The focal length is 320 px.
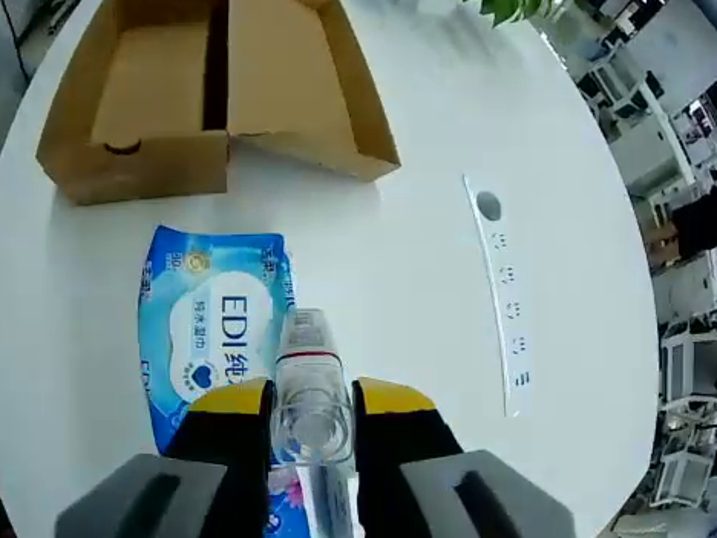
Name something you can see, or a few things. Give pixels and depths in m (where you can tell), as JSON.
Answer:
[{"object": "blue wipes pack", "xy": [212, 322], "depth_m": 0.204}, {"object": "opened shoe box", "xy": [212, 69], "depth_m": 0.288}, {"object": "clear bottle", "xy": [311, 399]}]

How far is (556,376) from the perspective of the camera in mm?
354

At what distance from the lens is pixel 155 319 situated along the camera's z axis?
192mm

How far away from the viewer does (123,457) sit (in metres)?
0.18

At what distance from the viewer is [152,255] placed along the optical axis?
0.640 feet

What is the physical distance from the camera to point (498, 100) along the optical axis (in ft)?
1.50

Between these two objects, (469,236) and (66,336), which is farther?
(469,236)

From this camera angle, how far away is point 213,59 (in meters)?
0.29

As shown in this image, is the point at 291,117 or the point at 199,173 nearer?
the point at 199,173

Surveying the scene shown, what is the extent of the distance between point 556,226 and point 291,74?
415 millimetres

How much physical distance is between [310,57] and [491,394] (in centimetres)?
42.1

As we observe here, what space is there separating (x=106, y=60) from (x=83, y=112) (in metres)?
0.09

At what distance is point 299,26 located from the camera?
30.5cm

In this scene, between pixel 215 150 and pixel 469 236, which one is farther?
pixel 469 236

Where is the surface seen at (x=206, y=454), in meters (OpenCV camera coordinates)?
(-0.033, 0.045, 0.060)

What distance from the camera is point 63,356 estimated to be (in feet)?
0.59

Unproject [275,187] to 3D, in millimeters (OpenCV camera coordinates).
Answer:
(-76, -75, 284)

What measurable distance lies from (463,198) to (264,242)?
0.796 feet
